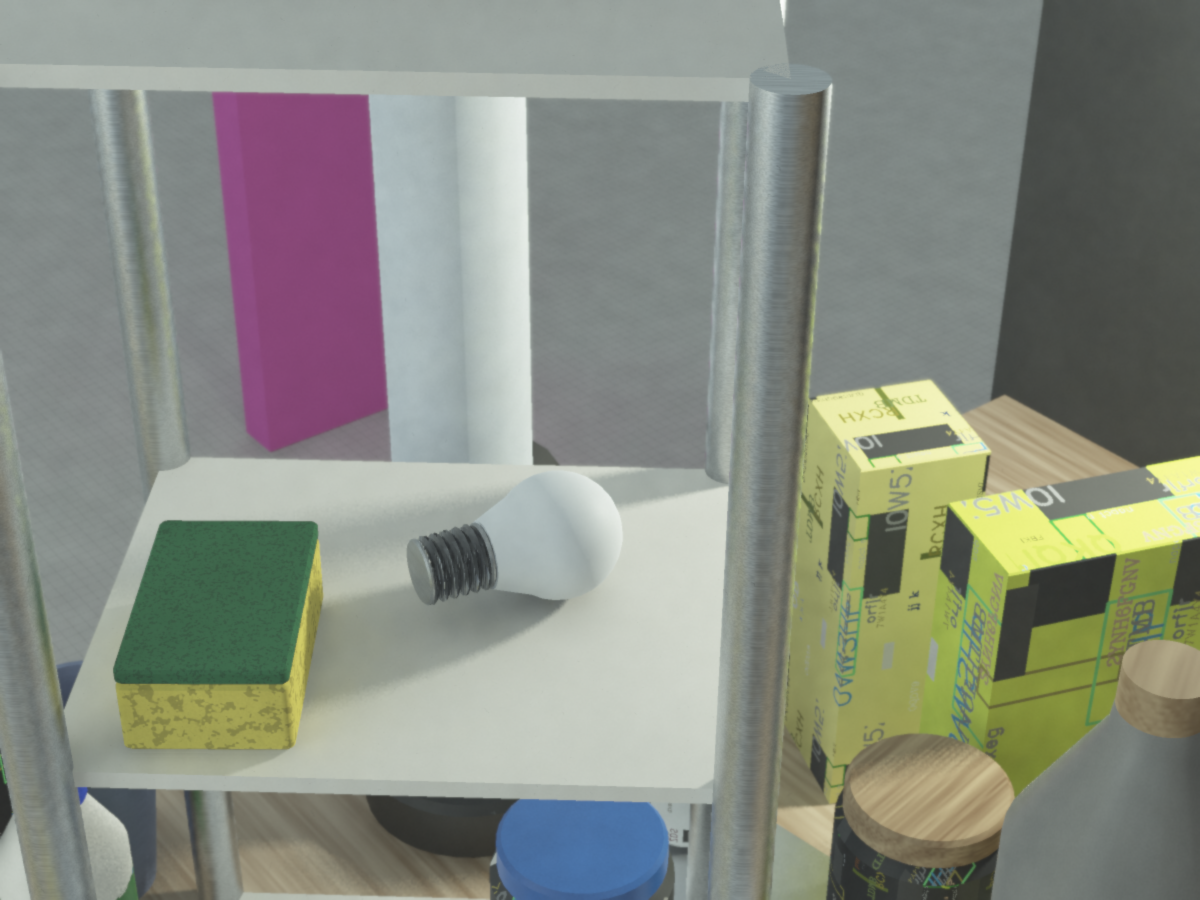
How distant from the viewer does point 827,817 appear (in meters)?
1.027

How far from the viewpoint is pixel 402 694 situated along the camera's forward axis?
2.314ft

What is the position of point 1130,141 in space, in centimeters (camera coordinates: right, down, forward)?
(32.6, -19.0, 122.8)

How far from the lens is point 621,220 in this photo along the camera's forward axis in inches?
133.54

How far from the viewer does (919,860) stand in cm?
81.7

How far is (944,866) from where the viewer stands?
818 mm

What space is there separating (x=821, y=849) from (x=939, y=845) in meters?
0.201

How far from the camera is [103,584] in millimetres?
2501

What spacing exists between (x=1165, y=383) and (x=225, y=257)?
2234 mm

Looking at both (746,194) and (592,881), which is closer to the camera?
(746,194)

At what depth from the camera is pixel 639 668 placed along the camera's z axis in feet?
2.358

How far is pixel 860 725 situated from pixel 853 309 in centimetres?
216.6

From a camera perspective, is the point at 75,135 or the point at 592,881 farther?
the point at 75,135

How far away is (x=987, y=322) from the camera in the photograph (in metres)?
3.098

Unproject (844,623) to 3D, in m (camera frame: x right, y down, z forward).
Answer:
(0.119, 0.085, 0.975)

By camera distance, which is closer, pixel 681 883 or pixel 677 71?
pixel 677 71

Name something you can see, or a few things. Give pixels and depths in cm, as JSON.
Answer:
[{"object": "bulb", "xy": [525, 543], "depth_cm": 72.4}, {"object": "jar", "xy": [918, 822], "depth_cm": 82.2}]

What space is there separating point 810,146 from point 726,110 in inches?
8.37
